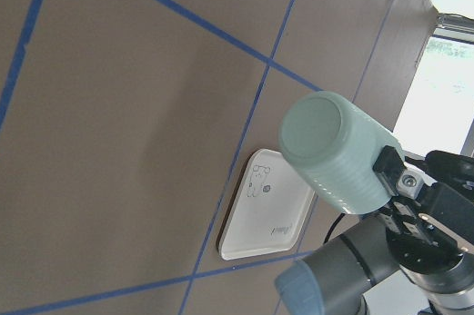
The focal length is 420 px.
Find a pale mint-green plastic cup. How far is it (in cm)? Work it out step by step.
Position in the image: (331, 141)
Opposite edges: (286, 113), (380, 183)
Size in the image = sqrt((380 - 286)^2 + (183 - 113)^2) = 117 px
Physical size: about 10.7 cm
Distance from the camera = focal length * physical size / size in the image = 420 * 10.7 / 117 = 38.4 cm
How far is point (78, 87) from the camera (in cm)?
46.1
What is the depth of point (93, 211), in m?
0.534
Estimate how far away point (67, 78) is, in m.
0.448
